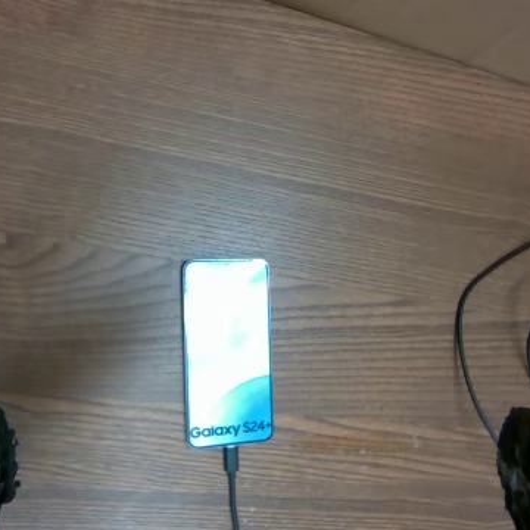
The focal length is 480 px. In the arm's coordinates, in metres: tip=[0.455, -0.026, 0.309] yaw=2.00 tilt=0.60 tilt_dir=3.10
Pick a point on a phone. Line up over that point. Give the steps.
Phone: at (227, 286)
Spot straight below the gripper: (129, 332)
Gap right in the picture ≈ 0.081 m
Gap up in the picture ≈ 0.039 m
Picture right, in the arm's axes = (cos(yaw), sin(yaw)) = (cos(2.00), sin(2.00)) = (-0.416, 0.909)
Picture up, in the arm's axes = (-sin(yaw), cos(yaw)) = (-0.909, -0.416)
Move = gap right × picture right + gap up × picture up = 0.081 × (-0.416, 0.909) + 0.039 × (-0.909, -0.416) = (-0.069, 0.057) m
New position = tip + move = (0.455, -0.026) + (-0.069, 0.057) = (0.386, 0.031) m
Distance to move = √((-0.069)² + 0.057²) = 0.089 m
Already lined up (within 0.02 m)? 0.089 ≥ 0.02, so no
